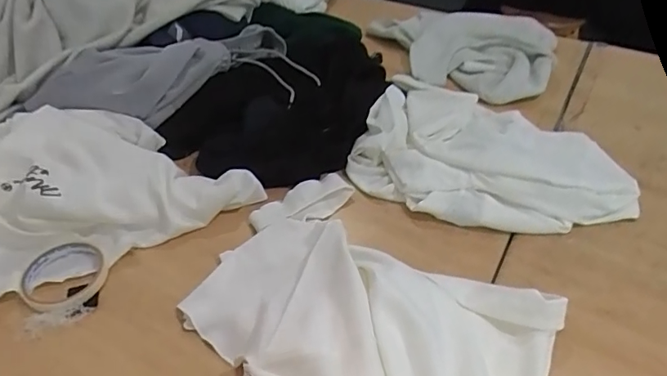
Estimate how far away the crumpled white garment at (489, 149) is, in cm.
70.5
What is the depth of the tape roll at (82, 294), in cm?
52.6
